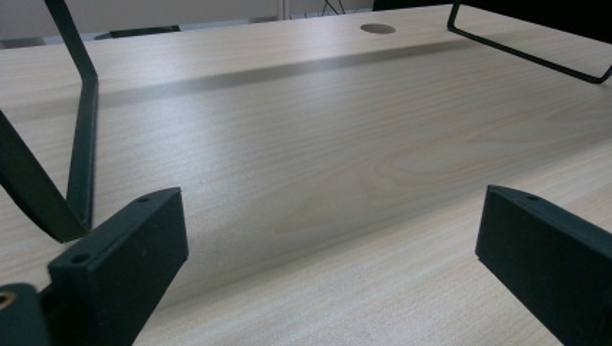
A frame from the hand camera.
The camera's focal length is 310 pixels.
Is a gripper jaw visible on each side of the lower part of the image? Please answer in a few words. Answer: Yes, on both sides
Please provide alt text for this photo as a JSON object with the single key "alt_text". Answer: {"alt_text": "A pale wood-grain tabletop seen between two dark gripper jaws, with black bent metal frames at the left and upper right."}
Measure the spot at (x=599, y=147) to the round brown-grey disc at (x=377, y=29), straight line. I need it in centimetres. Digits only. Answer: 26.4
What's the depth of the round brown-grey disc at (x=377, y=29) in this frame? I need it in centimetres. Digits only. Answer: 37.8
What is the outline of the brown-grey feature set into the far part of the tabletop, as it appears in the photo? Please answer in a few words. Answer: A flattened oval
